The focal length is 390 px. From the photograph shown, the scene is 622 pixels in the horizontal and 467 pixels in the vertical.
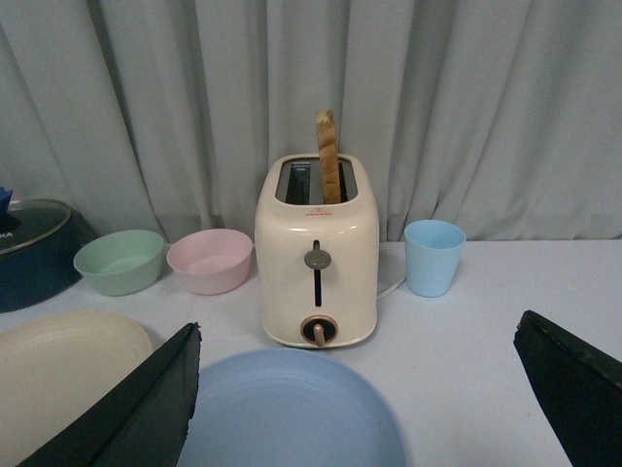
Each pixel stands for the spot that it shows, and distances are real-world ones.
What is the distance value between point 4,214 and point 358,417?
519 mm

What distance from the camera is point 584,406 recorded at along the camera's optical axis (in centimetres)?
7.4

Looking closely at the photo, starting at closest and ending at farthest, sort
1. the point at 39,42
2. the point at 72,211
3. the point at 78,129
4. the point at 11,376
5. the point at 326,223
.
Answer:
the point at 326,223
the point at 11,376
the point at 39,42
the point at 78,129
the point at 72,211

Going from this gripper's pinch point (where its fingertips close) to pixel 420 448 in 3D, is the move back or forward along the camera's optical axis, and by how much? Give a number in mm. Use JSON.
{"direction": "forward", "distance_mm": 232}

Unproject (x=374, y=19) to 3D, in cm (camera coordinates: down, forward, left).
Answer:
(-24.3, 42.8, -7.0)

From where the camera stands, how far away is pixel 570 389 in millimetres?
78

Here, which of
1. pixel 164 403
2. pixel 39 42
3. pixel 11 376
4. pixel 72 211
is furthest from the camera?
pixel 72 211

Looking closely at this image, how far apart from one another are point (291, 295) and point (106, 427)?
316 millimetres

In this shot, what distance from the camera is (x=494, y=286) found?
0.520m

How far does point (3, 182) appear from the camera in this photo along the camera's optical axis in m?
0.565

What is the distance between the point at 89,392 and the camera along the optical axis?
0.383m

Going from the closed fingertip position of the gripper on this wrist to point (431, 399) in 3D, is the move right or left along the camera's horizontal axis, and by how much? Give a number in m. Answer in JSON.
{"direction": "right", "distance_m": 0.109}

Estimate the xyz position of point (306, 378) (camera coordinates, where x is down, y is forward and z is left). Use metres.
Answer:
(0.140, 0.385, 0.005)

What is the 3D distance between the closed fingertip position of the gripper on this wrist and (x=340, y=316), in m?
0.299

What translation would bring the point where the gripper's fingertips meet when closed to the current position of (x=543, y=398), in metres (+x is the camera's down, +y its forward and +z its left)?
(0.014, -0.013, -0.045)

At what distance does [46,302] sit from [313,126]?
426mm

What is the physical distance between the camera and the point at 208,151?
53.3 cm

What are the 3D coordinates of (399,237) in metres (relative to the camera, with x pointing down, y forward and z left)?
(-0.001, 0.614, -0.140)

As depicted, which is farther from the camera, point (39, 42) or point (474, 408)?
point (39, 42)

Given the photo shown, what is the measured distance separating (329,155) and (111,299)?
353mm

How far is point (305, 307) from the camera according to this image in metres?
0.388

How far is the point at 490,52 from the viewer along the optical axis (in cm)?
45.2

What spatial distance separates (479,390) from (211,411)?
0.857ft

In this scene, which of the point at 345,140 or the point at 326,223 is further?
the point at 345,140

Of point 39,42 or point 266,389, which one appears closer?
point 266,389

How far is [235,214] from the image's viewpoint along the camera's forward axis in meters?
0.576

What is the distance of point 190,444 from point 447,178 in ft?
1.488
